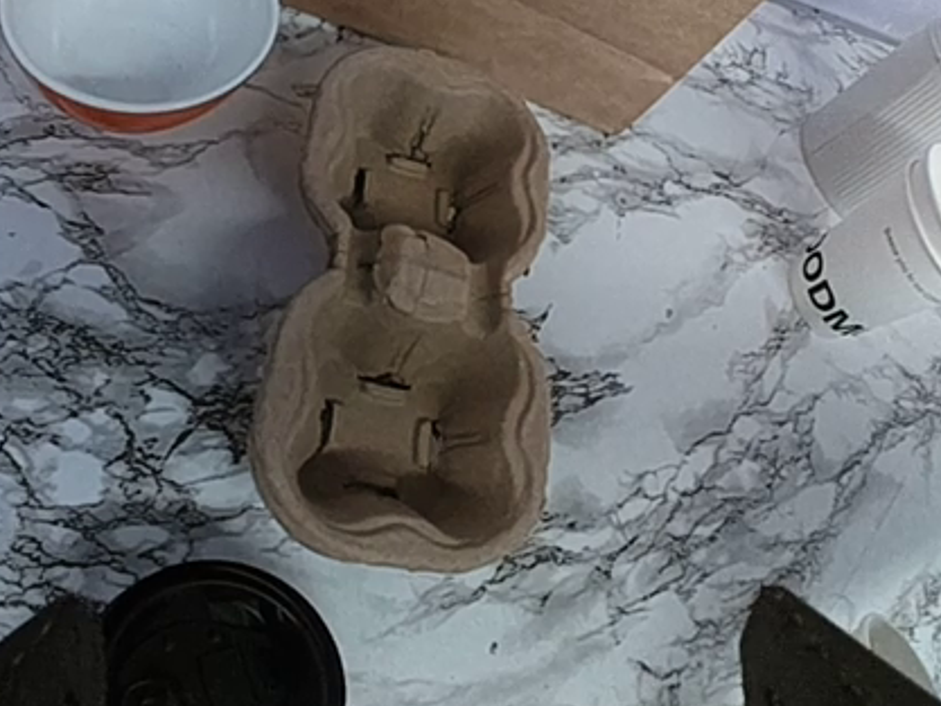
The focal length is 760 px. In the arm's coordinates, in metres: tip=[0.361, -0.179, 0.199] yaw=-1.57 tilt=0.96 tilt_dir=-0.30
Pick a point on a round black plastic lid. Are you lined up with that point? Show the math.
Round black plastic lid: pixel (217, 675)
Spot straight below the gripper: (232, 617)
Error right in the picture ≈ -0.003 m
Error up in the picture ≈ -0.022 m
Picture right, in the arm's axes = (cos(yaw), sin(yaw)) = (cos(-1.57), sin(-1.57)) = (0.001, -1.000)
Picture up, in the arm's axes = (-sin(yaw), cos(yaw)) = (1.000, 0.001)
Move = error right · picture right + error up · picture up = -0.003 · (0.001, -1.000) + (-0.022) · (1.000, 0.001) = (-0.022, 0.003) m
Target = tip + move = (0.361, -0.179) + (-0.022, 0.003) = (0.339, -0.176) m
Distance to move = √((-0.022)² + 0.003²) = 0.022 m
Lined up (within 0.02 m)? 0.022 ≥ 0.02, so no
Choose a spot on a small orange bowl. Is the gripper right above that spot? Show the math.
Small orange bowl: pixel (136, 14)
Spot straight below the gripper: (232, 617)
Error right in the picture ≈ -0.067 m
Error up in the picture ≈ 0.246 m
Picture right, in the arm's axes = (cos(yaw), sin(yaw)) = (cos(-1.57), sin(-1.57)) = (0.001, -1.000)
Picture up, in the arm's axes = (-sin(yaw), cos(yaw)) = (1.000, 0.001)
Move = error right · picture right + error up · picture up = -0.067 · (0.001, -1.000) + 0.246 · (1.000, 0.001) = (0.246, 0.067) m
Target = tip + move = (0.361, -0.179) + (0.246, 0.067) = (0.607, -0.112) m
Distance to move = √(0.246² + 0.067²) = 0.255 m
Lined up (within 0.02 m)? 0.255 ≥ 0.02, so no
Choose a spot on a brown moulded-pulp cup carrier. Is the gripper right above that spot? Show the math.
Brown moulded-pulp cup carrier: pixel (405, 348)
Spot straight below the gripper: (232, 617)
Error right in the picture ≈ 0.060 m
Error up in the picture ≈ 0.102 m
Picture right, in the arm's axes = (cos(yaw), sin(yaw)) = (cos(-1.57), sin(-1.57)) = (0.001, -1.000)
Picture up, in the arm's axes = (-sin(yaw), cos(yaw)) = (1.000, 0.001)
Move = error right · picture right + error up · picture up = 0.060 · (0.001, -1.000) + 0.102 · (1.000, 0.001) = (0.102, -0.060) m
Target = tip + move = (0.361, -0.179) + (0.102, -0.060) = (0.463, -0.239) m
Distance to move = √(0.102² + (-0.060)²) = 0.118 m
Lined up (within 0.02 m)? 0.118 ≥ 0.02, so no
